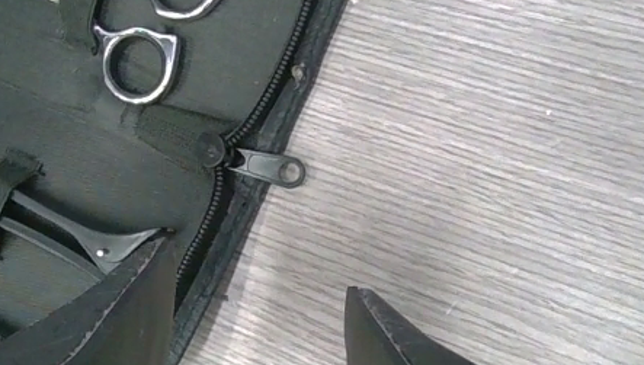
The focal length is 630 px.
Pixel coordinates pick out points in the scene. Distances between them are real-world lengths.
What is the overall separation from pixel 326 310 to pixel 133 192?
0.257 ft

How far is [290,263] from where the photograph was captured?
212 mm

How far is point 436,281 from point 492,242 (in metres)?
0.021

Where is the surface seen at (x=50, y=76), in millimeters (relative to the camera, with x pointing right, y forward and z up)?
(-101, 227, 39)

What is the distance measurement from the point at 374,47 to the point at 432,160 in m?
0.041

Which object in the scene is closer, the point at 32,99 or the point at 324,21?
the point at 324,21

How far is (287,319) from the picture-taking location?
212 mm

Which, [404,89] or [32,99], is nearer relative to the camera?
[404,89]

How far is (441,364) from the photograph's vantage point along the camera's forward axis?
95 mm

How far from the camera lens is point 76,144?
8.74 inches

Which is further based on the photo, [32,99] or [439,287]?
[32,99]

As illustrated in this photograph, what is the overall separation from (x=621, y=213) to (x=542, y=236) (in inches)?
0.88

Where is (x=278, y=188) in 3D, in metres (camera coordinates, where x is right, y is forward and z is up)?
(-0.015, 0.214, -0.002)

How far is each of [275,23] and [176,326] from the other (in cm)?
10.7

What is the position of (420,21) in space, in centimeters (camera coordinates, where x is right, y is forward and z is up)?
(3.0, 20.5, 5.0)

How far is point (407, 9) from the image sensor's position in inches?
8.12

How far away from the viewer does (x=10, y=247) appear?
21.8cm

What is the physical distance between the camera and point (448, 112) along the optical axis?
0.203 metres

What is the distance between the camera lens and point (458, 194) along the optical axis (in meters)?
0.201

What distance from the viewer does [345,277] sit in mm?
208

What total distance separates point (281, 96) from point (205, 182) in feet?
0.126
